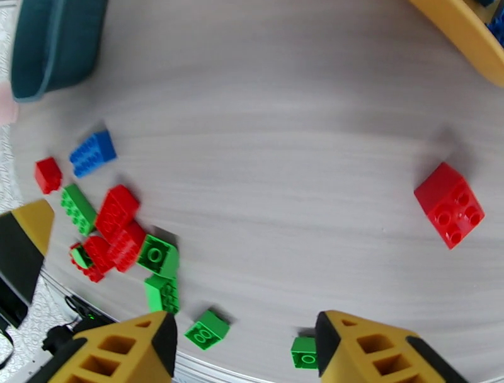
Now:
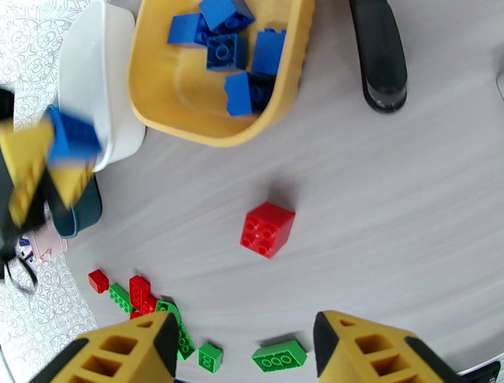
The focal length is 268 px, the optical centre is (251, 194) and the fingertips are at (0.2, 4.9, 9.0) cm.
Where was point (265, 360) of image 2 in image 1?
[307, 356]
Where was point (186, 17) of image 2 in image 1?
out of view
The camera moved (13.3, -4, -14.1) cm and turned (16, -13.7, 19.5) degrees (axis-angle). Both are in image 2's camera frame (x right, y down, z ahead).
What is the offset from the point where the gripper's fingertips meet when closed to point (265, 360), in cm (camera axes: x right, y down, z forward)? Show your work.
In image 1: (307, 356)
Lens distortion: too large to triangulate
Estimated depth ≈ 27.9 cm
Right of the camera ≈ 1.8 cm
Down from the camera ≈ 20.5 cm
From the fingertips = (right, down, depth) - fingertips = (1.8, 20.5, 27.9) - (0.2, 4.9, 9.0) = (1.6, 15.6, 18.9) cm
Is that point where the fingertips would close? no
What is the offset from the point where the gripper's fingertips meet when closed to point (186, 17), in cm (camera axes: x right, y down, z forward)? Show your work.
In image 1: out of view, so can't triangulate
Estimated depth ≈ 20.5 cm
Right of the camera ≈ -6.2 cm
Down from the camera ≈ -16.8 cm
From the fingertips = (right, down, depth) - fingertips = (-6.2, -16.8, 20.5) - (0.2, 4.9, 9.0) = (-6.4, -21.7, 11.5) cm
Is that point where the fingertips would close? no
